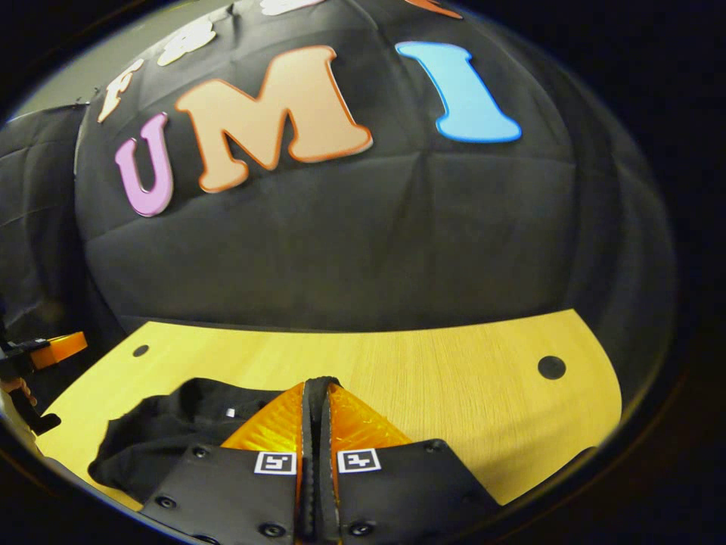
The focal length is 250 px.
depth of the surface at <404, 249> In this image, the depth of the surface at <404, 249> is roughly 43.8 centimetres.
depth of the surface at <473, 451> In this image, the depth of the surface at <473, 451> is roughly 17.8 centimetres.
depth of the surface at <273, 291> In this image, the depth of the surface at <273, 291> is roughly 50.0 centimetres.
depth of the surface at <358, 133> In this image, the depth of the surface at <358, 133> is roughly 36.2 centimetres.
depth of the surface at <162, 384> In this image, the depth of the surface at <162, 384> is roughly 30.0 centimetres.
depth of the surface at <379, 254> In this image, the depth of the surface at <379, 254> is roughly 44.8 centimetres.
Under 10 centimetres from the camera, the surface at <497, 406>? No.
